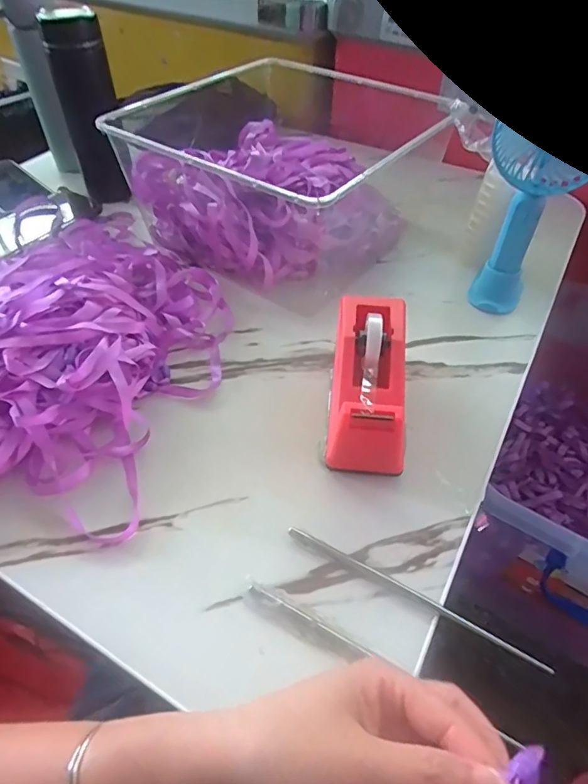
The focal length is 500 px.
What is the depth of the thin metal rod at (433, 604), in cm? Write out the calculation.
Edge pixels: (289, 530), (553, 671)
Real span ≈ 20.3 cm
Span in the image = √((553 − 289)² + (671 − 530)²) = 299 px
Depth = focal length × real span / span in the image = 500 × 20.3 / 299 = 33.9 cm
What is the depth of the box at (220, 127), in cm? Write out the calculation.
Edge pixels: (98, 123), (450, 123)
Real span ≈ 42.0 cm
Span in the image = 450 − 98 = 352 px
Depth = focal length × real span / span in the image = 500 × 42.0 / 352 = 59.7 cm
